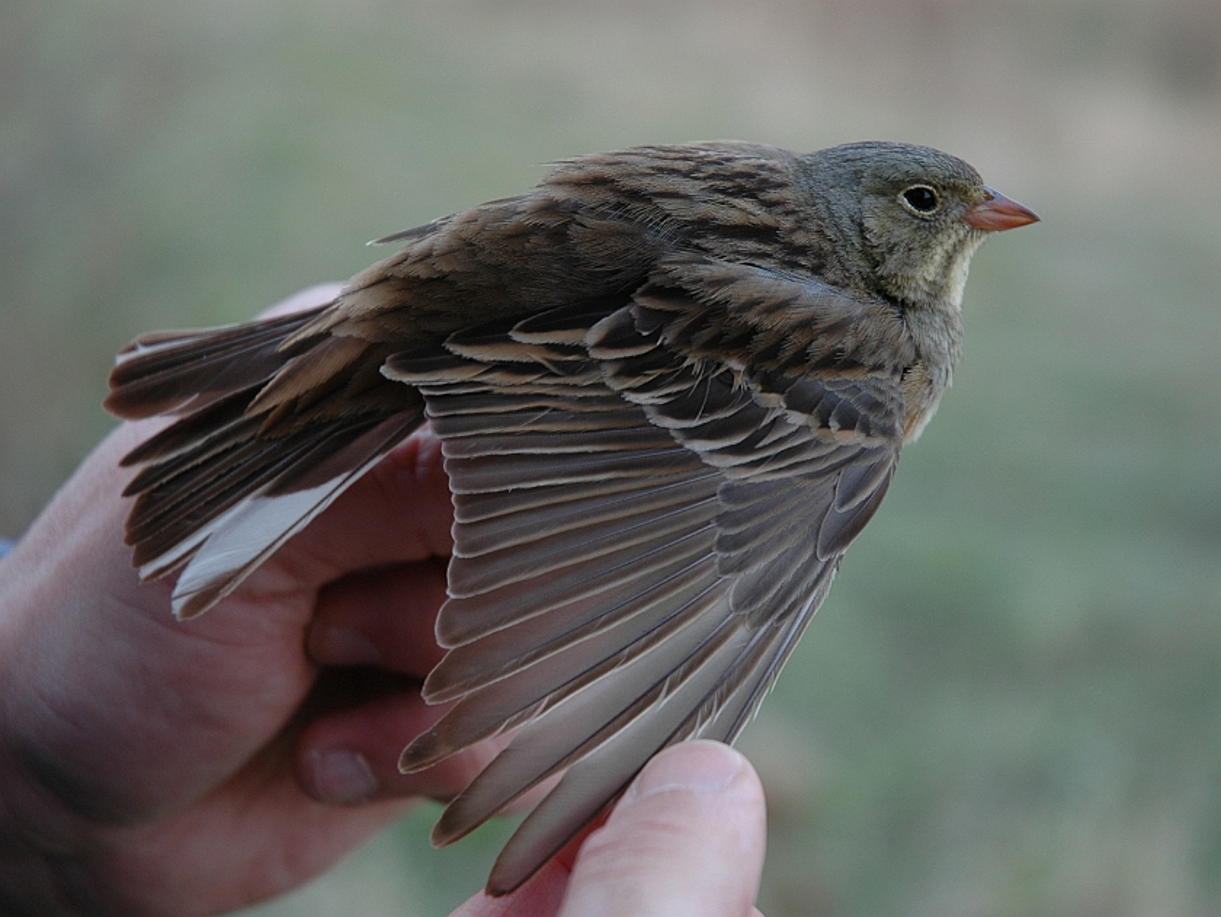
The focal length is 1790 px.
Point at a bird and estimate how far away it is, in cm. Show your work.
Location: (593, 439)
Edges: (179, 606), (1029, 221)
Span in the image = √((1029 - 179)² + (606 - 221)²) = 933 px
True span ≈ 14.8 cm
Distance = focal length · true span / span in the image = 1790 · 14.8 / 933 = 28.4 cm
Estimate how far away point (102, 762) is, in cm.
31.4
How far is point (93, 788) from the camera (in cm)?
31.8
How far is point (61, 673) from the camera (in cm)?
30.8
